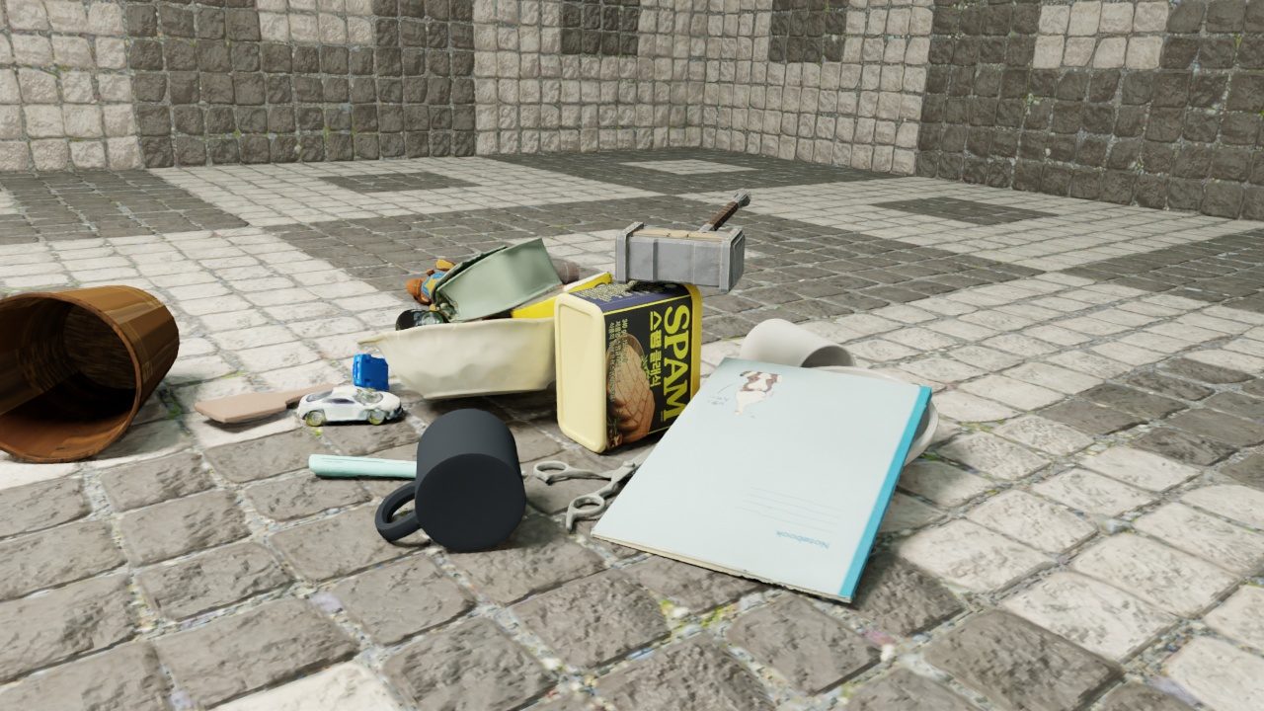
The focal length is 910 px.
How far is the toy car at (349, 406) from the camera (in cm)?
80.1
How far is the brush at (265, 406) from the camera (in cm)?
81.9
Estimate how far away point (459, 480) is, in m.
0.581
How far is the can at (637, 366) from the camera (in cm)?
77.3
